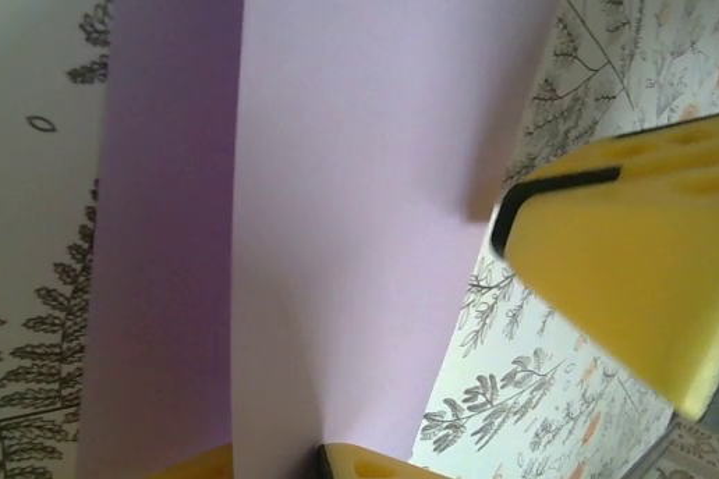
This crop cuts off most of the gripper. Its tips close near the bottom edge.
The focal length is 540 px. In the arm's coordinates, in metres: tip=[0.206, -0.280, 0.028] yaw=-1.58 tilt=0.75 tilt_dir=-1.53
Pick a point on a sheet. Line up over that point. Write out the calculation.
Sheet: at (389, 142)
Spot straight below the gripper: (292, 466)
Error right in the picture ≈ 0.032 m
Error up in the picture ≈ 0.049 m
Picture right, in the arm's axes = (cos(yaw), sin(yaw)) = (cos(-1.58), sin(-1.58)) = (-0.009, -1.000)
Picture up, in the arm's axes = (-sin(yaw), cos(yaw)) = (1.000, -0.009)
Move = error right · picture right + error up · picture up = 0.032 · (-0.009, -1.000) + 0.049 · (1.000, -0.009) = (0.049, -0.032) m
Target = tip + move = (0.206, -0.280) + (0.049, -0.032) = (0.255, -0.312) m
Distance to move = √(0.049² + (-0.032)²) = 0.059 m
Lined up before moving (within 0.02 m)? 0.059 ≥ 0.02, so no
